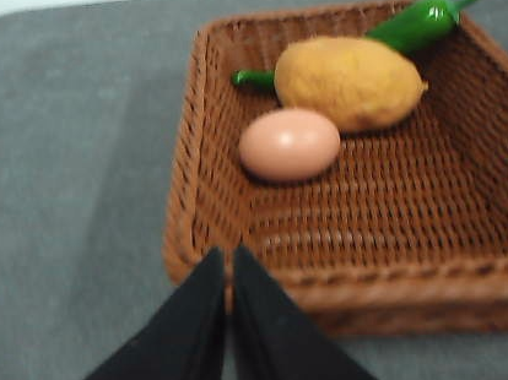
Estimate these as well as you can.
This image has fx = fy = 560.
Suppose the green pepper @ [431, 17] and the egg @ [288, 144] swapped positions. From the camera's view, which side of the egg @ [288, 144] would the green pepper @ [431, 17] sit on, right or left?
Left.

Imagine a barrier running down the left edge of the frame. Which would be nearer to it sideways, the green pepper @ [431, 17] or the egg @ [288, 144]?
The egg.

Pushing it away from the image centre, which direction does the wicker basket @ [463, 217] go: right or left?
Right.

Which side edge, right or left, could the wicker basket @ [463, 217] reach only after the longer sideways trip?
Left.

